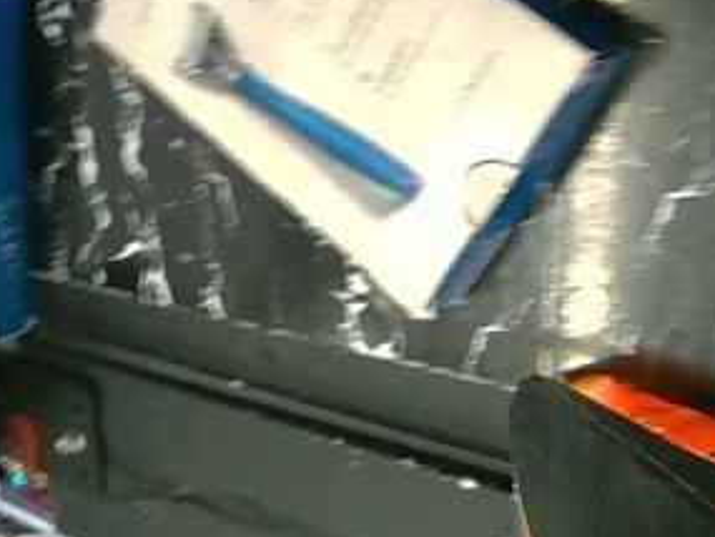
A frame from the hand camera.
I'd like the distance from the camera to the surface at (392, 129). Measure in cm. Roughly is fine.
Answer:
Roughly 34cm.
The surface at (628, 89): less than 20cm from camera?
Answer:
No.
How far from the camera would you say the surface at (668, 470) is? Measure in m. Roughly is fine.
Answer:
Roughly 0.11m.
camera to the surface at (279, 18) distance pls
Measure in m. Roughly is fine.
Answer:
Roughly 0.35m.
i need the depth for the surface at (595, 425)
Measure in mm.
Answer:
Roughly 122mm.
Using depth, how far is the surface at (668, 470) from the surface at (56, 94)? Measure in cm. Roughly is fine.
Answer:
Roughly 43cm.
